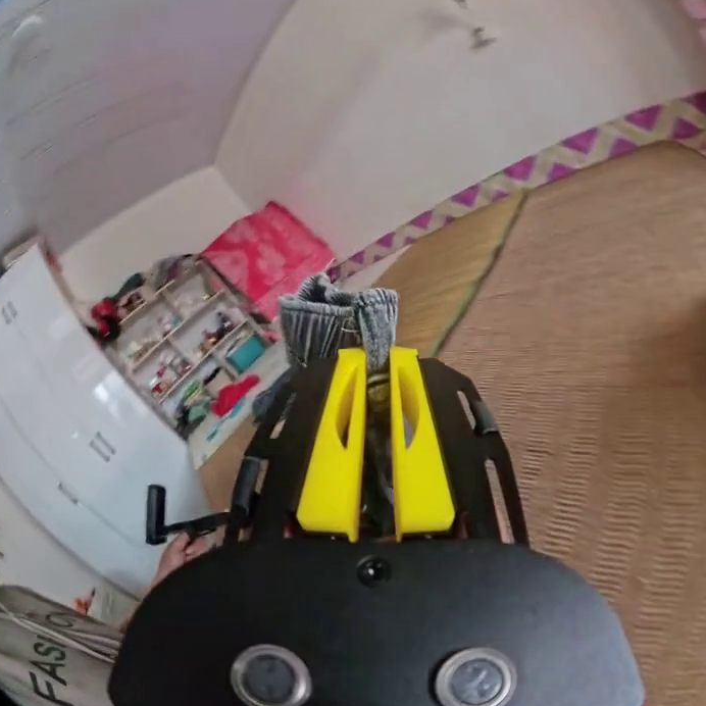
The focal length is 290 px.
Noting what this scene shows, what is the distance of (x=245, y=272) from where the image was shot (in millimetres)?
3622

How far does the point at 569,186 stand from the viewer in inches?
54.65

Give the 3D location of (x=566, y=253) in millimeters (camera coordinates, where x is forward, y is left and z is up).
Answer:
(869, -811, 382)

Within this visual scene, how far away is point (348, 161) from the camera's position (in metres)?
2.840

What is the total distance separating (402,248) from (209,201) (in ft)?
10.847

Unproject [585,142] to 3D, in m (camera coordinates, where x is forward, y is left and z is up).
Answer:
(1.358, -1.725, 1.615)

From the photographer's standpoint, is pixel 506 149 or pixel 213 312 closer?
pixel 506 149

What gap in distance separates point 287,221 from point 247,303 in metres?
1.331

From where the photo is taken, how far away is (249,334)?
4050 millimetres

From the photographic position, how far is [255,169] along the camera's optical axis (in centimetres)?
369.4

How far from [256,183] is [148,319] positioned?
255.0 cm

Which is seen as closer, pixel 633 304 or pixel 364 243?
pixel 633 304

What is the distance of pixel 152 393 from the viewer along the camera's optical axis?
132.07 inches

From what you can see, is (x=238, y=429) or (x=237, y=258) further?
(x=237, y=258)

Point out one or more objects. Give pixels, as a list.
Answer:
- jeans (338,324)

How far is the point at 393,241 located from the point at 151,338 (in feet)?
11.262

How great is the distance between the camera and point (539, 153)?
167.0 centimetres

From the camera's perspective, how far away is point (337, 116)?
247.8 centimetres
